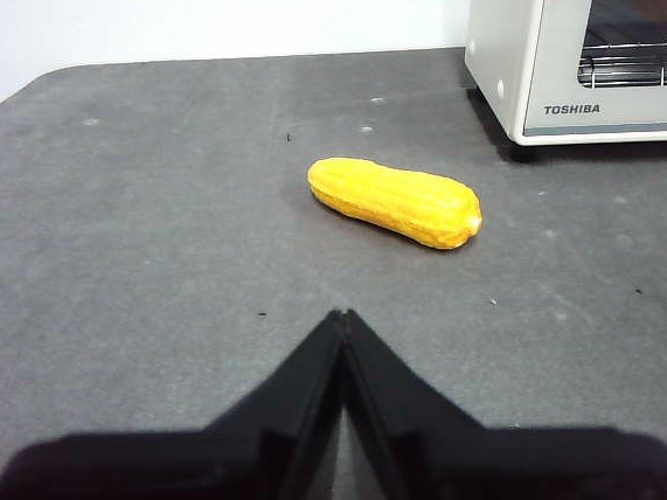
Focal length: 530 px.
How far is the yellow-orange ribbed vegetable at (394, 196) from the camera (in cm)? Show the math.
True size ~ 4.0 cm
Edges: (384, 227), (403, 171)
Size in the image = sqrt((403 - 384)**2 + (227 - 171)**2) = 59 px
Distance from the camera = focal length * true size / size in the image = 530 * 4.0 / 59 = 35.9 cm
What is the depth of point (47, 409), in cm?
25.8
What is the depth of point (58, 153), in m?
0.501
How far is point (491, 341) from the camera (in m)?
0.281
